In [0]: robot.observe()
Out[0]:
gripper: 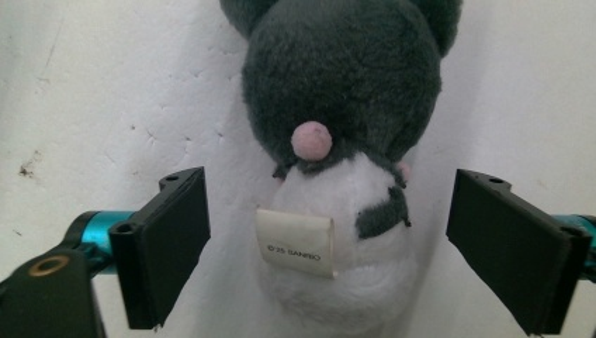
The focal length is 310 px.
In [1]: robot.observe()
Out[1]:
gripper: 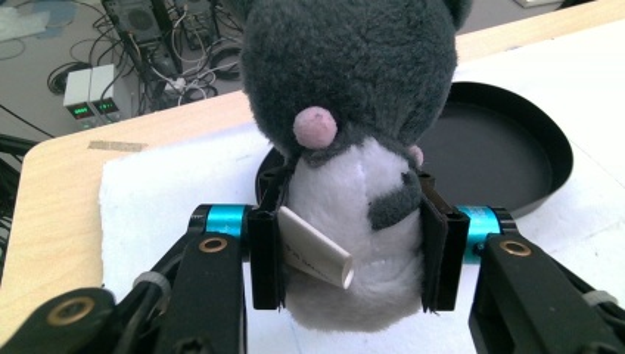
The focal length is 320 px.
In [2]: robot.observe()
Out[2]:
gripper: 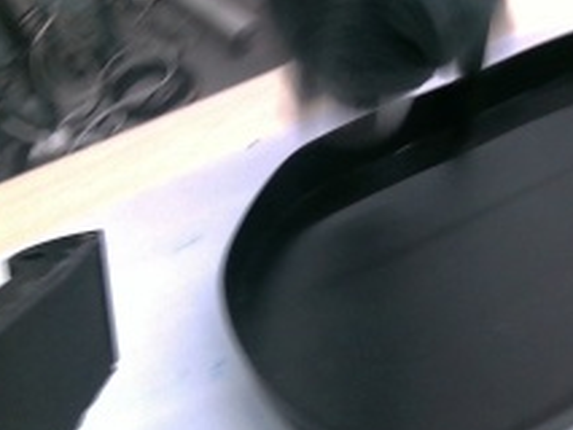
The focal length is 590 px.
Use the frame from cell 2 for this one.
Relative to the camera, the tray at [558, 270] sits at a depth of 9.6 inches.
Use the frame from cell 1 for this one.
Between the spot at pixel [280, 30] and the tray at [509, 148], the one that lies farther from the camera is the tray at [509, 148].
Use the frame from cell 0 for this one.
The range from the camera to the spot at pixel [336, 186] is 2.9 inches.
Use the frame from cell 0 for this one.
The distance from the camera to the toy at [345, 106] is 3.1 inches.
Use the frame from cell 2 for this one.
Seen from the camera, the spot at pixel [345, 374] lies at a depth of 8.9 inches.
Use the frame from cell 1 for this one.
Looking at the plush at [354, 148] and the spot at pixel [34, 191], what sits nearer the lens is the plush at [354, 148].
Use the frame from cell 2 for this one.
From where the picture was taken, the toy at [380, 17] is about 8.2 inches away.
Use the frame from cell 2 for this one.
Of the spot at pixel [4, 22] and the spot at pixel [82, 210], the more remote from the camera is the spot at pixel [4, 22].
